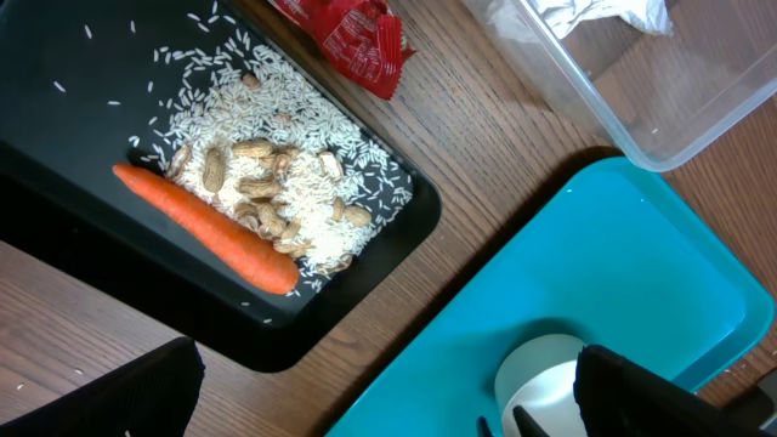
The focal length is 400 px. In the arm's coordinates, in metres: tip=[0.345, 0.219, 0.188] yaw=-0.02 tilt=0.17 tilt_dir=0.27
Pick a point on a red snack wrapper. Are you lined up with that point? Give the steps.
Red snack wrapper: at (355, 28)
Going straight down, the gripper lands at: (344, 158)
Error right in the picture ≈ 0.006 m
Error up in the picture ≈ 0.078 m
Picture right, in the arm's axes = (cos(yaw), sin(yaw)) = (cos(-0.02), sin(-0.02)) = (1.000, -0.020)
Picture up, in the arm's axes = (-sin(yaw), cos(yaw)) = (0.020, 1.000)
Move = error right × picture right + error up × picture up = 0.006 × (1.000, -0.020) + 0.078 × (0.020, 1.000) = (0.008, 0.078) m
Target = tip + move = (0.345, 0.219) + (0.008, 0.078) = (0.353, 0.297) m
Distance to move = √(0.008² + 0.078²) = 0.078 m
Lined up (within 0.02 m)? 0.078 ≥ 0.02, so no
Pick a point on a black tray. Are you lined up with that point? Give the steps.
Black tray: at (125, 250)
Going straight down, the gripper lands at: (344, 158)
Error right in the picture ≈ -0.152 m
Error up in the picture ≈ -0.060 m
Picture right, in the arm's axes = (cos(yaw), sin(yaw)) = (cos(-0.02), sin(-0.02)) = (1.000, -0.020)
Picture up, in the arm's axes = (-sin(yaw), cos(yaw)) = (0.020, 1.000)
Move = error right × picture right + error up × picture up = -0.152 × (1.000, -0.020) + (-0.060) × (0.020, 1.000) = (-0.153, -0.057) m
Target = tip + move = (0.345, 0.219) + (-0.153, -0.057) = (0.192, 0.162) m
Distance to move = √((-0.153)² + (-0.057)²) = 0.163 m
Lined up (within 0.02 m)? 0.163 ≥ 0.02, so no
